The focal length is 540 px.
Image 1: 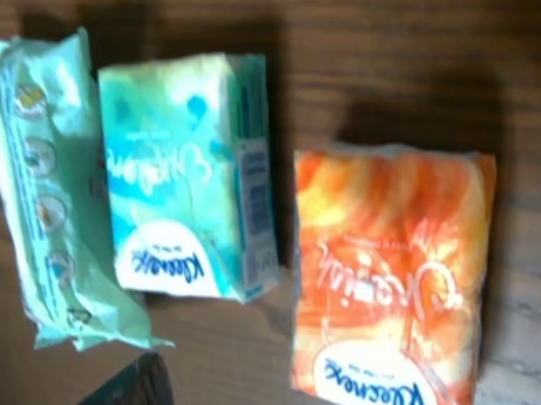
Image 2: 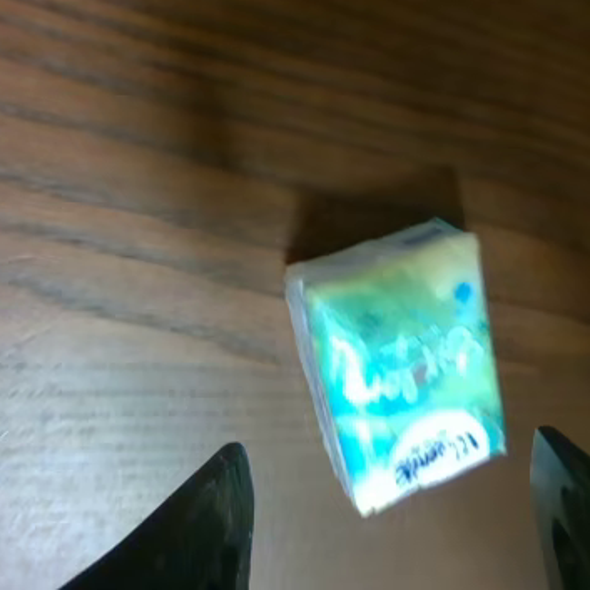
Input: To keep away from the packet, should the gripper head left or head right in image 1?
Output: Right.
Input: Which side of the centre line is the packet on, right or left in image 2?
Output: Right.
